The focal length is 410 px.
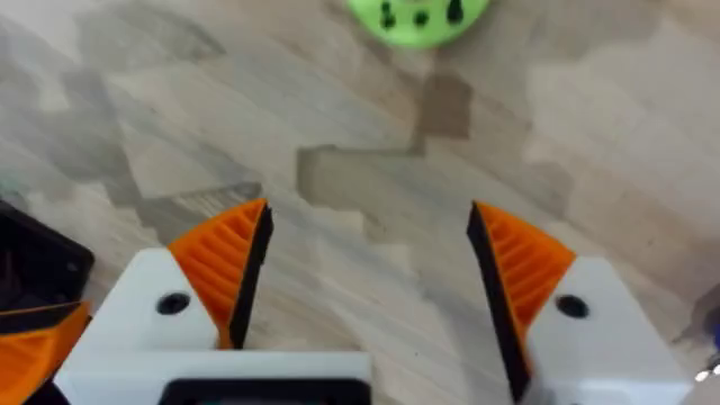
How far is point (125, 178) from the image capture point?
1.057ft

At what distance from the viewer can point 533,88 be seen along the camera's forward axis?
10.41 inches

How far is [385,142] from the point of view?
28.8cm

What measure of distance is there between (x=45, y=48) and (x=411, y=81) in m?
0.264

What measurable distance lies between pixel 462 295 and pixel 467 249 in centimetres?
4.0

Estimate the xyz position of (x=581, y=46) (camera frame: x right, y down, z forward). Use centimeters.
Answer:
(13.3, -9.3, 25.4)

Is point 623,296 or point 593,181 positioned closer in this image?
point 623,296

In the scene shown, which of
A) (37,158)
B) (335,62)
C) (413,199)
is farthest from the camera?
(37,158)

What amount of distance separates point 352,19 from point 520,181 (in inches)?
6.16

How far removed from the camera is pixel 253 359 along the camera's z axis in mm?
112

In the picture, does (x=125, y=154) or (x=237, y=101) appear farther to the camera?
(x=125, y=154)

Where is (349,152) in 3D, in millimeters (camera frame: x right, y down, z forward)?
(-11, -32, 294)

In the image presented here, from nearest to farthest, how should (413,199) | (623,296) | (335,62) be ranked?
(623,296) → (335,62) → (413,199)

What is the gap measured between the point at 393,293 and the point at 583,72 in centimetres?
20.5

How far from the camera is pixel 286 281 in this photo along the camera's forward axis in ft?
1.108

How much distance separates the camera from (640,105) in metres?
0.260

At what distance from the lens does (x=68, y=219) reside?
342mm

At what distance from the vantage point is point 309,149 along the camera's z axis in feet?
0.974

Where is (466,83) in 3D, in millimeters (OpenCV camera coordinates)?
(66, -74, 269)

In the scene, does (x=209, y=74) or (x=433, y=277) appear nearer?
(x=209, y=74)

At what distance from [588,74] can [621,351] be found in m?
0.193

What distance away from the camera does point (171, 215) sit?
0.328 m

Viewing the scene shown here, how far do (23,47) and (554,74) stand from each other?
37.1 centimetres
